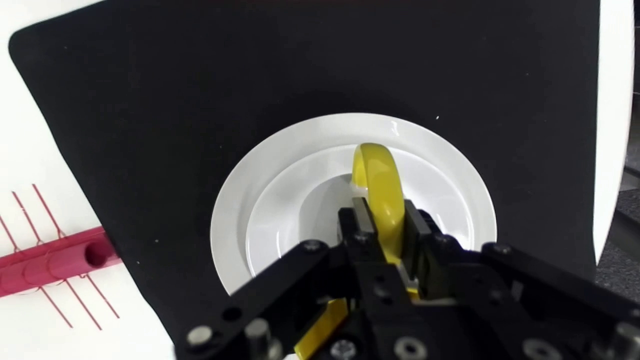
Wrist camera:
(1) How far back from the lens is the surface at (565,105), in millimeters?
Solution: It's roughly 259 millimeters from the lens.
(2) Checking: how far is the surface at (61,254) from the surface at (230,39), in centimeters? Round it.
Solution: The distance is about 26 centimeters.
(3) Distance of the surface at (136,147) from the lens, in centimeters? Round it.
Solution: The surface at (136,147) sits about 29 centimeters away.
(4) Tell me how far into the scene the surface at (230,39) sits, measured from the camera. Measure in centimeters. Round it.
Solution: I'd say 26 centimeters.
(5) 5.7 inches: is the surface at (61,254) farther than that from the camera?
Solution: yes
